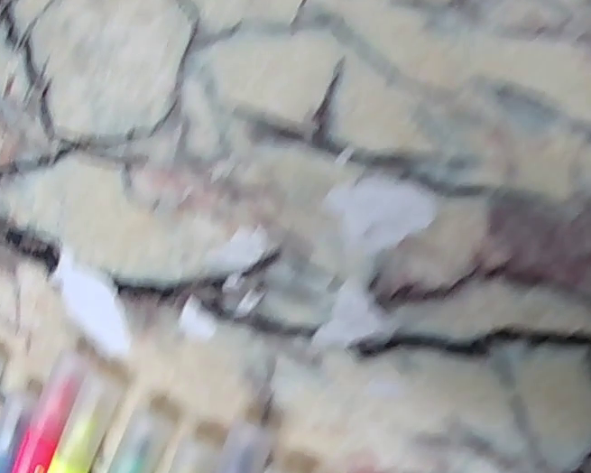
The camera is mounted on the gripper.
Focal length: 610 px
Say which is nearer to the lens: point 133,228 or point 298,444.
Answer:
Point 298,444
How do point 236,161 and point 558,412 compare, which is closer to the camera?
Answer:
Point 558,412
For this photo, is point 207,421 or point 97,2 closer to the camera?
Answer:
Point 207,421
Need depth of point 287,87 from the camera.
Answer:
22.4 centimetres
